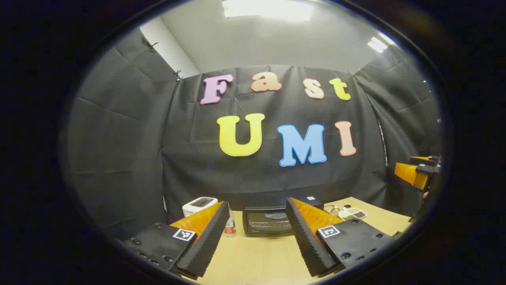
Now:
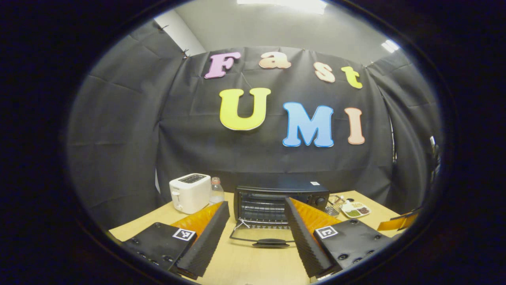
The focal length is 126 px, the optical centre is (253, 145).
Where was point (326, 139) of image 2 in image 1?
[319, 156]
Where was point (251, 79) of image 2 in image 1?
[245, 104]
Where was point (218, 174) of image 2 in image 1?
[224, 196]
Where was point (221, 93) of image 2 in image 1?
[218, 121]
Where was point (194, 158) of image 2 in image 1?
[199, 183]
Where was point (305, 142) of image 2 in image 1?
[300, 160]
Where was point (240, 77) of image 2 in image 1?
[235, 102]
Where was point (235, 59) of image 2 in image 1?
[227, 82]
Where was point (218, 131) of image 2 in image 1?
[219, 157]
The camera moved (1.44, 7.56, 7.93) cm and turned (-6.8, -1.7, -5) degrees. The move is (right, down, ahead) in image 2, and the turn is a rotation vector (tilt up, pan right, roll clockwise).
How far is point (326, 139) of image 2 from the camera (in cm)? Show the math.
Same point in image 1: (319, 156)
Lens distortion: too large to triangulate
Estimated depth: about 75.6 cm
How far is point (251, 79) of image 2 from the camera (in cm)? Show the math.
Same point in image 1: (245, 104)
Lens distortion: too large to triangulate
Estimated depth: about 82.1 cm
